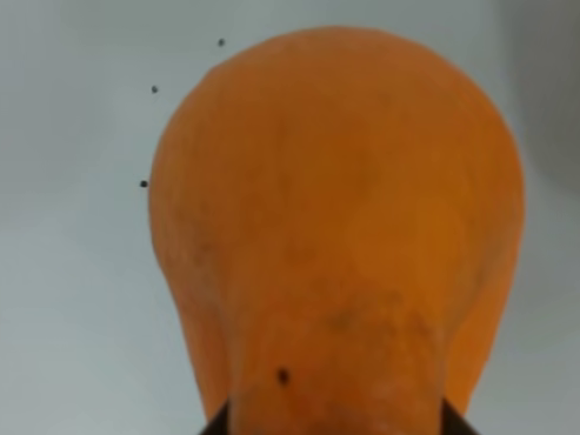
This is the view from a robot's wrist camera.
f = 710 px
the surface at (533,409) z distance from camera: 29 cm
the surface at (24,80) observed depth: 26 cm
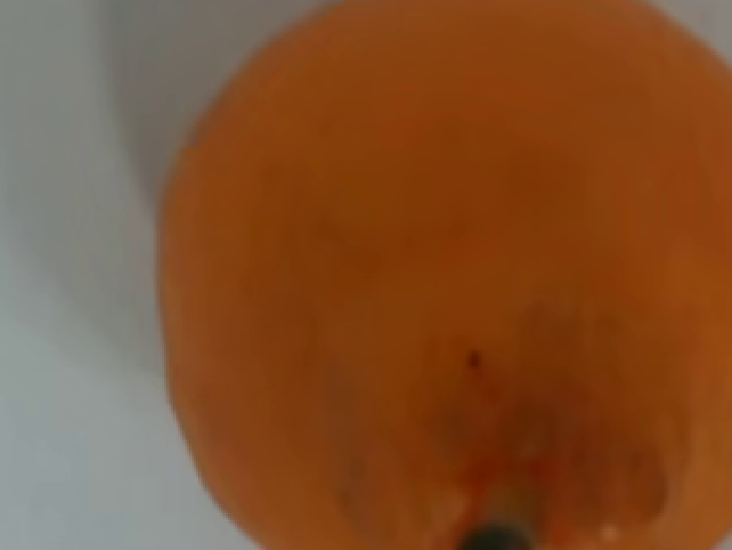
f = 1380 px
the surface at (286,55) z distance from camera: 16 cm
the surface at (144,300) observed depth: 20 cm
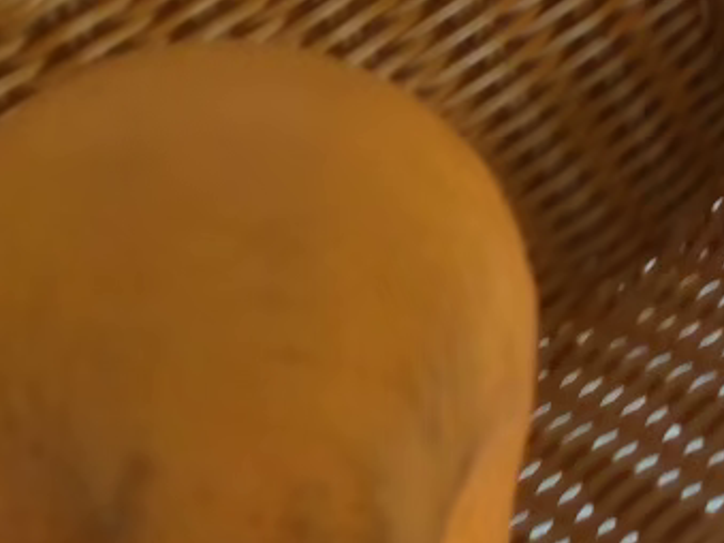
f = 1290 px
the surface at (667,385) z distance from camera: 27 cm
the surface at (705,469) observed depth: 25 cm
